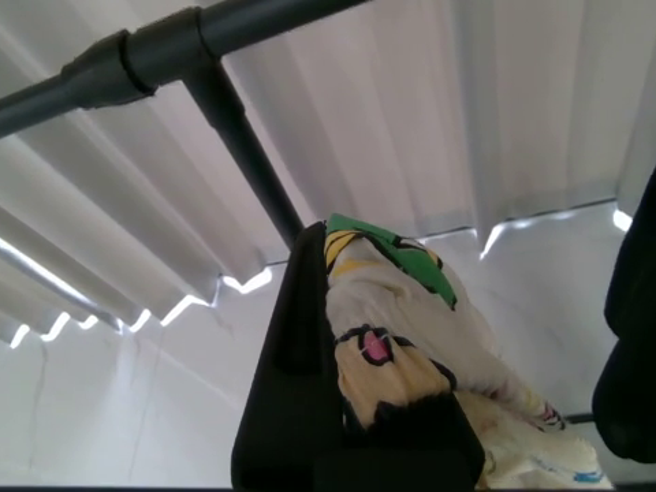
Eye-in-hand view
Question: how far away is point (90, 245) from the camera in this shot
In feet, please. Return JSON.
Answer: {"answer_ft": 4.2}

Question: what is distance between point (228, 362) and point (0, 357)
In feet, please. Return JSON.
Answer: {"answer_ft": 3.5}

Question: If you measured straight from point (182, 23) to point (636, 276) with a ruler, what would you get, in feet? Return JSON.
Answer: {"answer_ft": 1.7}

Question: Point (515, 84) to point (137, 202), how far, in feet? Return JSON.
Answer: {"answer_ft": 3.3}

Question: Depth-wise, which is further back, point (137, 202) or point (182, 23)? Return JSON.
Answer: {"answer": "point (137, 202)"}

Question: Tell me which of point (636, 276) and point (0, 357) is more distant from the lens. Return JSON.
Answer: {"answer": "point (0, 357)"}

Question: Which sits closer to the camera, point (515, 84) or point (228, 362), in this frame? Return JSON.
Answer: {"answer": "point (515, 84)"}

